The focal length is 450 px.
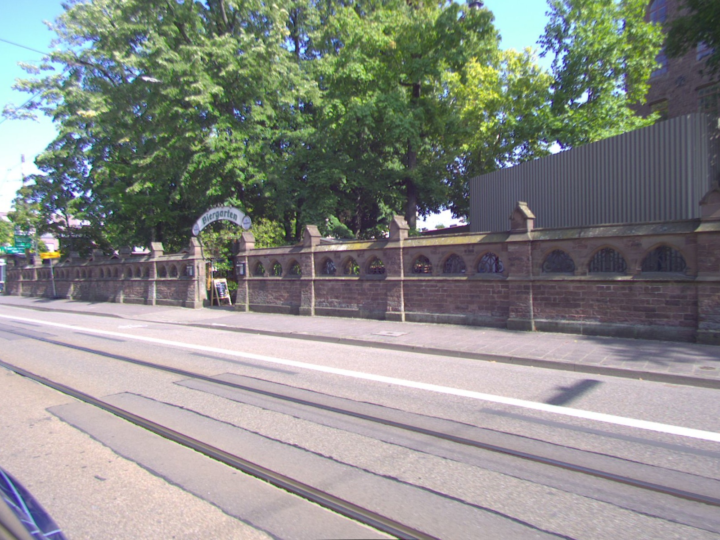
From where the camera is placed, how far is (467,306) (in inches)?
429

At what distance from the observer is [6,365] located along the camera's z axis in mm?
7838

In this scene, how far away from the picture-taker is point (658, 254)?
27.8 ft

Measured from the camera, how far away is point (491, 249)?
1050 cm

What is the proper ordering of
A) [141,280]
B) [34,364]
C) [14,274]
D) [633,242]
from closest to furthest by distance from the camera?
[34,364], [633,242], [141,280], [14,274]

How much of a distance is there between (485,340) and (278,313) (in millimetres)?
8256

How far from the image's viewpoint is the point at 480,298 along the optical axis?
35.0 ft

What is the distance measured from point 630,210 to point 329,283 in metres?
8.31

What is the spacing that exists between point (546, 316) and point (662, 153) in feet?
14.3

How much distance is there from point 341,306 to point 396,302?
83.8 inches

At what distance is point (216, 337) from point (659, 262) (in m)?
10.3

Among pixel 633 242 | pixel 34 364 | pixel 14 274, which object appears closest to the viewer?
pixel 34 364

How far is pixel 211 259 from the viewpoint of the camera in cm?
1976

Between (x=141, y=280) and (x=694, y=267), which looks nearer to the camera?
(x=694, y=267)

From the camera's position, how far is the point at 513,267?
471 inches

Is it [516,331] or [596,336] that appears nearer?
[596,336]

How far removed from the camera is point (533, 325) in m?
9.74

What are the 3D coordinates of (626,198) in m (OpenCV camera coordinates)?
(6.31, -1.65, 10.44)

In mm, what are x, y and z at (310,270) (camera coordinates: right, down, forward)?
(-1579, 17, 14382)

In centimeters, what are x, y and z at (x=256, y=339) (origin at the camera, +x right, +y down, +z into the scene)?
(-240, 157, 1052)

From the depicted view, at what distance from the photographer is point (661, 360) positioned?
21.8ft

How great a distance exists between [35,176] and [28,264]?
7551 mm

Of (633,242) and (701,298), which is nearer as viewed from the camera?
(701,298)
